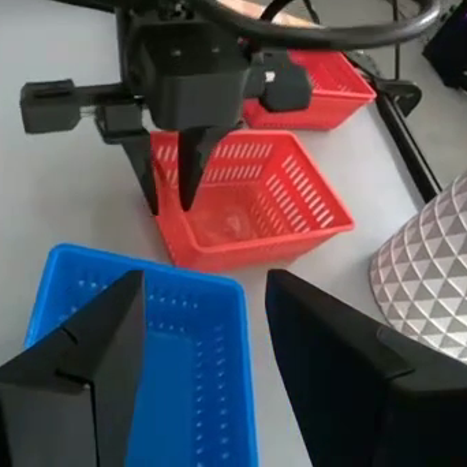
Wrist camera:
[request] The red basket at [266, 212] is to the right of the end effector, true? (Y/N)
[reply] Y
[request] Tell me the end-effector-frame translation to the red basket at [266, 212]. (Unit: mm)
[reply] right 72, then down 81, then forward 287
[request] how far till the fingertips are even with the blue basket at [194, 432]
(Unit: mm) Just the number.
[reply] 97
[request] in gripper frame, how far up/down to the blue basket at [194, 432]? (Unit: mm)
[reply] down 145
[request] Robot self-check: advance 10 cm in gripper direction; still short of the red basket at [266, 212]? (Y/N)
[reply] Y
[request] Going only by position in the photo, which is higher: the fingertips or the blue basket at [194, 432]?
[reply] the fingertips
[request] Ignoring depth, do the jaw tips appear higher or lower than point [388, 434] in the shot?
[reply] higher
